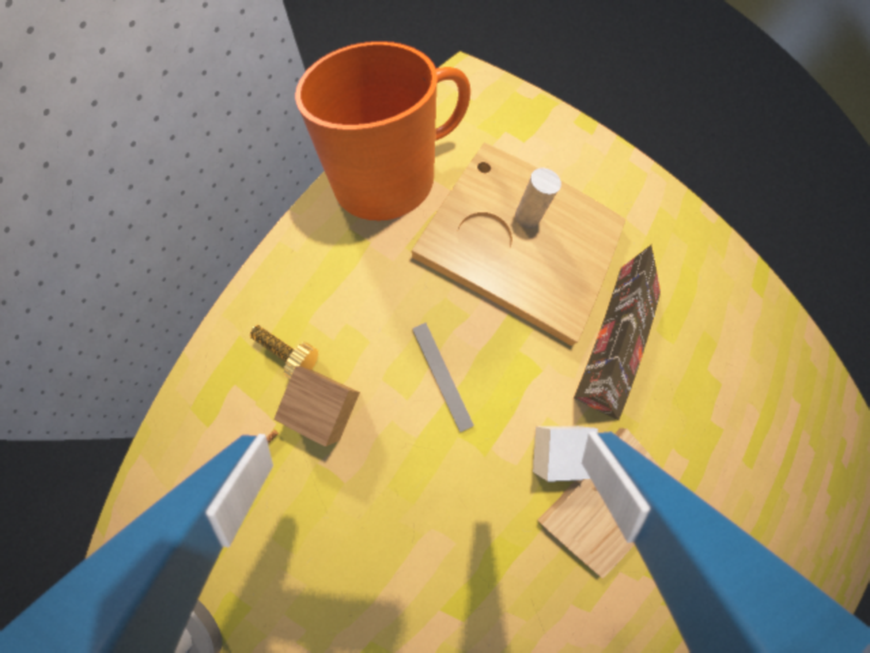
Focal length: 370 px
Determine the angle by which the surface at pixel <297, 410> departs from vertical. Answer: 90°
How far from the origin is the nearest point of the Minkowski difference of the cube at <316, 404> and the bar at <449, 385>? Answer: 0.052 metres
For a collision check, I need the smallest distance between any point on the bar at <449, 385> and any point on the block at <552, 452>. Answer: 0.045 metres
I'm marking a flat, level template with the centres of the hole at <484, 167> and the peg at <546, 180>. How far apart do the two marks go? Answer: 0.056 metres
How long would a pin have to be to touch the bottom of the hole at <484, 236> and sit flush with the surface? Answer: 0.006 metres
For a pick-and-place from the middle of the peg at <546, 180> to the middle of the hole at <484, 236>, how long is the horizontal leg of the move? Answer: 0.039 metres
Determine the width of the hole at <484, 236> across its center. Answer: 0.042 metres
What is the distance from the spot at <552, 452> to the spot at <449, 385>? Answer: 0.084 metres
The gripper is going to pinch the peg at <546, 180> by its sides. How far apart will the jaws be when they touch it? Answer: 0.021 metres
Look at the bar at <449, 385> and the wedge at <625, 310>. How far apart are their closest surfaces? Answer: 0.077 metres
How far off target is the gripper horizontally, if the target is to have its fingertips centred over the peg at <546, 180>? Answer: 0.173 metres
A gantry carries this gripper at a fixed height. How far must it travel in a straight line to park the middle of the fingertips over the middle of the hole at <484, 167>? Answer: 0.206 metres
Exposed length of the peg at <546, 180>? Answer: 0.051 metres
